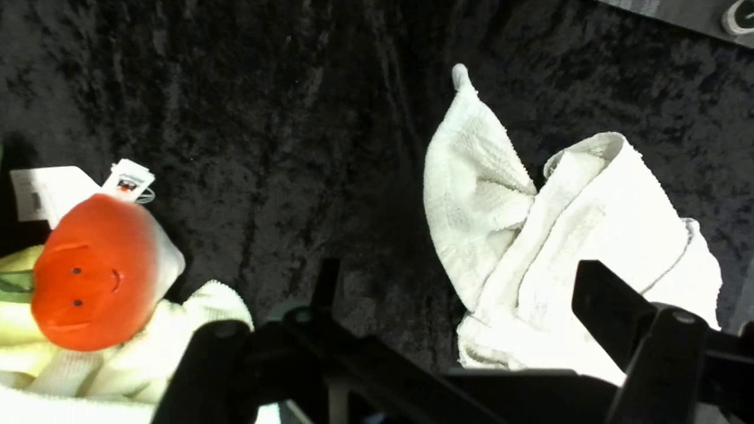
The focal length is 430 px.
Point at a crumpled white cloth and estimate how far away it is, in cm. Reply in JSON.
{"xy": [607, 235], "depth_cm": 27.2}
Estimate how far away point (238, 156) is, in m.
0.288
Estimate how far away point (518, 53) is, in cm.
29.4
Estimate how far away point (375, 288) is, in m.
0.313
